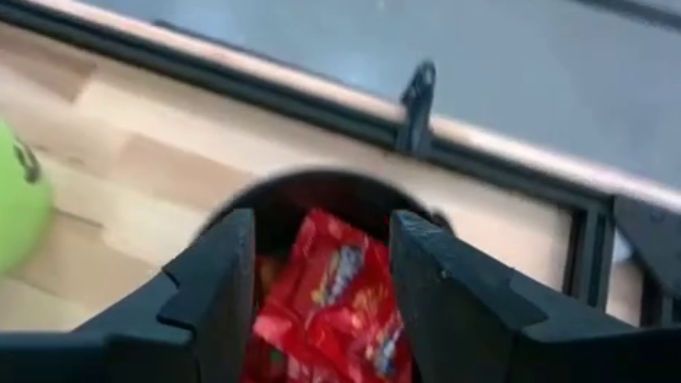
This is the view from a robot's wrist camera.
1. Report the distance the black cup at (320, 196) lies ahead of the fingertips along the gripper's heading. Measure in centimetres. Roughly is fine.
To be level with the black cup at (320, 196), the gripper must still advance 14 centimeters.
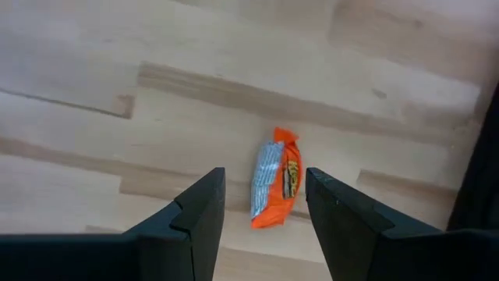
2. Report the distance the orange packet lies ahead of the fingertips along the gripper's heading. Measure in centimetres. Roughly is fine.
To be level with the orange packet, the gripper must still advance 7 centimeters.
